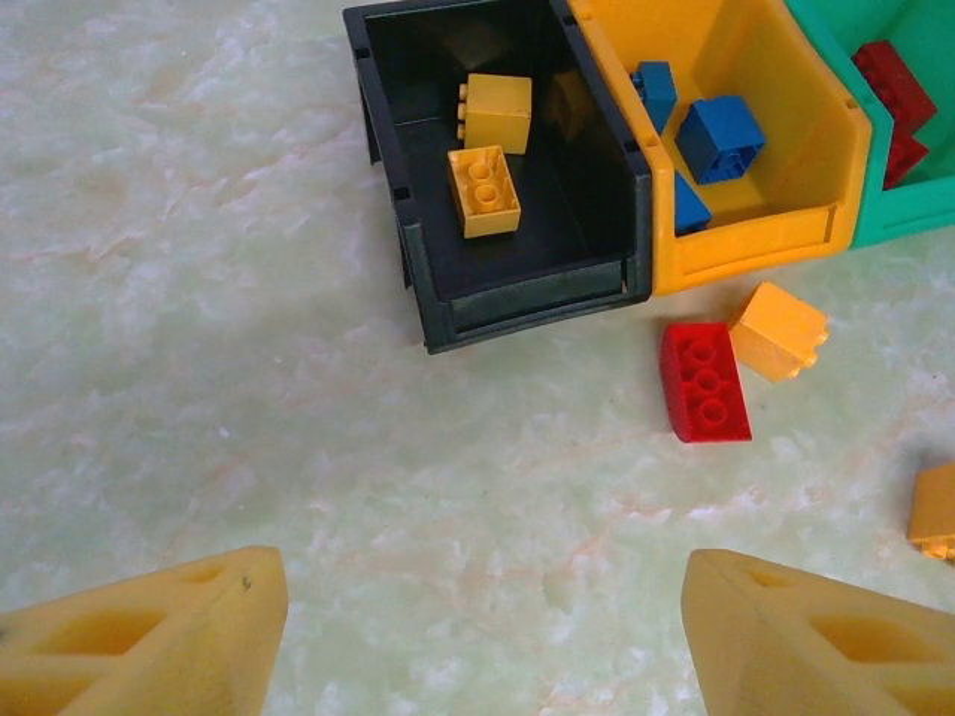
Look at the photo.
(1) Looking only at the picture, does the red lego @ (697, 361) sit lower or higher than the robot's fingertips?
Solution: Higher
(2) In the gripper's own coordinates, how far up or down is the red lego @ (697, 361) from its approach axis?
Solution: Down 0.076 metres
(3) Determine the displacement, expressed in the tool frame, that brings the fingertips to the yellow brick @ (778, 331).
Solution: Right 0.149 metres; down 0.061 metres; forward 0.201 metres
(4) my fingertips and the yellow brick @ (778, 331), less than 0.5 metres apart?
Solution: Yep
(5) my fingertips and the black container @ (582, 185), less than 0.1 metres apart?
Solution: Nope
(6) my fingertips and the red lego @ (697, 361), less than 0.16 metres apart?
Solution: Nope
